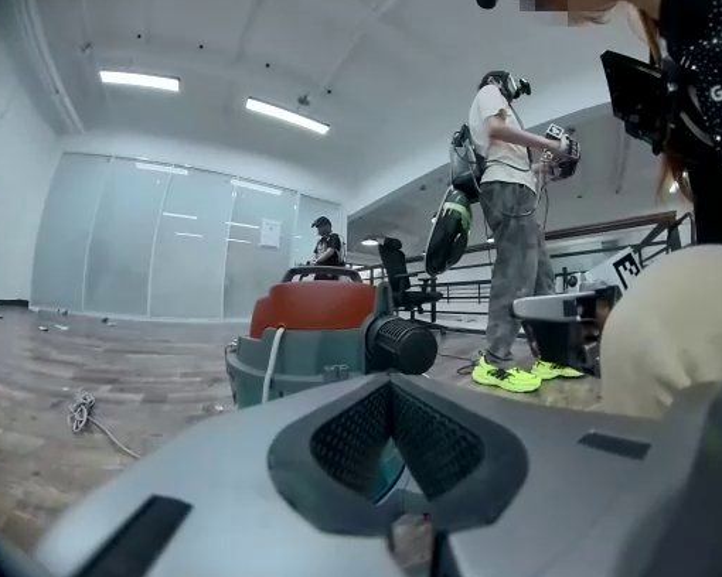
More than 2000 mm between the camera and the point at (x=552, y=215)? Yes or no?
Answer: yes
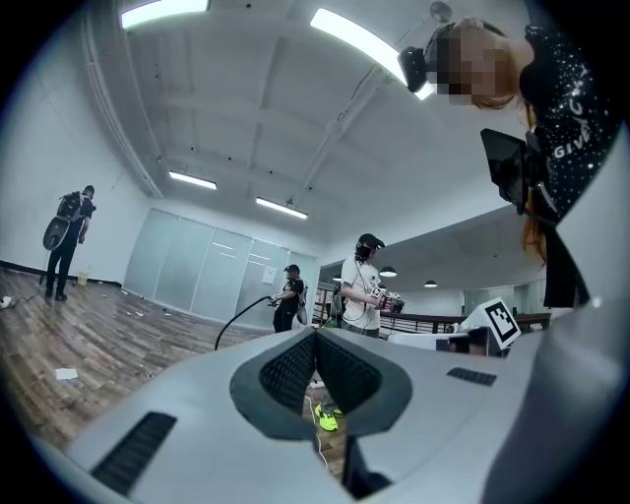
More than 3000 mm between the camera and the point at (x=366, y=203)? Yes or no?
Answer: yes
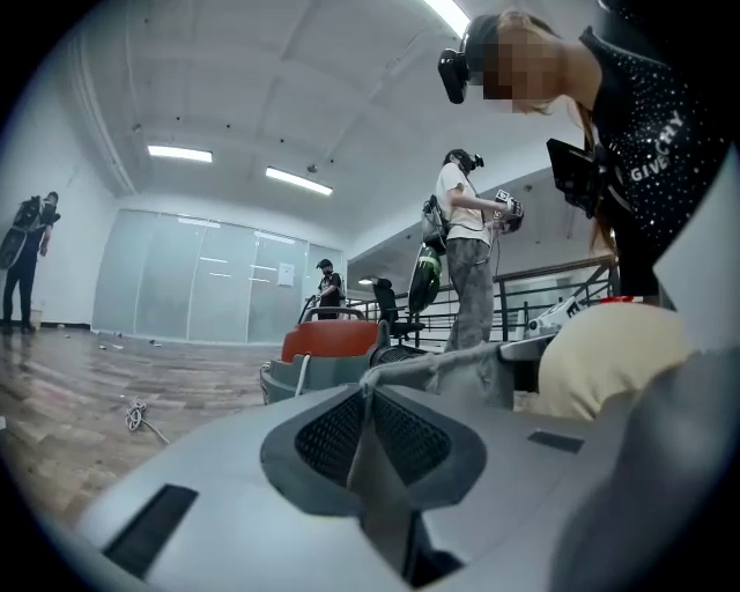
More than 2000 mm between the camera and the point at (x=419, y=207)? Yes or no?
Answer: yes
